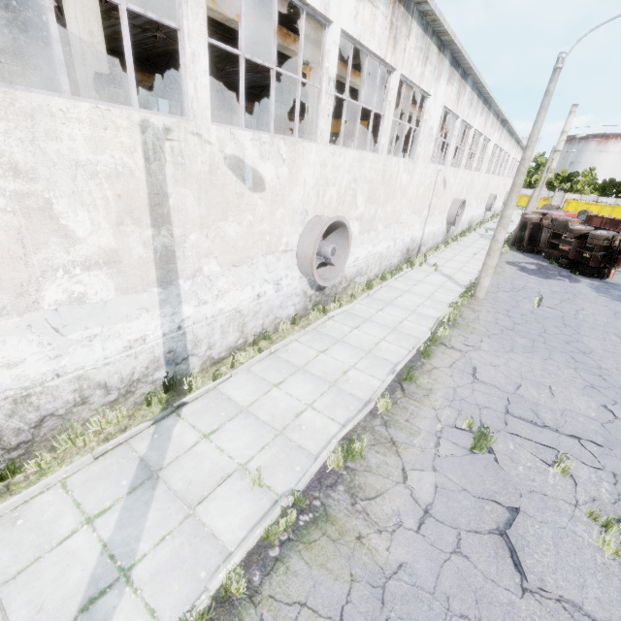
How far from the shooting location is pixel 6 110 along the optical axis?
3.70 m

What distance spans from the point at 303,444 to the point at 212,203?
5.18m

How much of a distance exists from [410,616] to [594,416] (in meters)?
6.83

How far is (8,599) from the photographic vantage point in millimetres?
3645

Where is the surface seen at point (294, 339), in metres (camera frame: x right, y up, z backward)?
(-0.49, -0.87, -9.42)

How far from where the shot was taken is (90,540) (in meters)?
4.25

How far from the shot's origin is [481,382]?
27.4 feet

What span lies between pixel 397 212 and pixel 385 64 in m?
5.98

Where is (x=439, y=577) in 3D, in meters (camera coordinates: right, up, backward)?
(1.75, -3.64, -4.22)

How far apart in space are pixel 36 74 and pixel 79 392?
8888 centimetres

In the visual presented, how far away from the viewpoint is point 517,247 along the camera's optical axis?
81.6 feet

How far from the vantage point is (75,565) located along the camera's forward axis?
3990mm

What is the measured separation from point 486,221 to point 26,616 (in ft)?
149

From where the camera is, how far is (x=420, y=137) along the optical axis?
47.4 feet

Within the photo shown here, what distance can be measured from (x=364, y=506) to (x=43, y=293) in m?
5.86

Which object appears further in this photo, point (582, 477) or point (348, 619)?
point (582, 477)

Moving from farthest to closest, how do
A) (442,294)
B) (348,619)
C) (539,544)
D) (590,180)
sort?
(590,180)
(442,294)
(539,544)
(348,619)

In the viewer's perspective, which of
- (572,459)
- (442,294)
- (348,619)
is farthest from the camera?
(442,294)

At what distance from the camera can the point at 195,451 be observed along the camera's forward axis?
564 cm

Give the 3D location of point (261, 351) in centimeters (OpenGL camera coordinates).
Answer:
(-136, -115, -862)

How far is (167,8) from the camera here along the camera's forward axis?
42.2 ft

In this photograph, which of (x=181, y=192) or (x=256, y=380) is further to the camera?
(x=256, y=380)

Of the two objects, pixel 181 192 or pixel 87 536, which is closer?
pixel 87 536
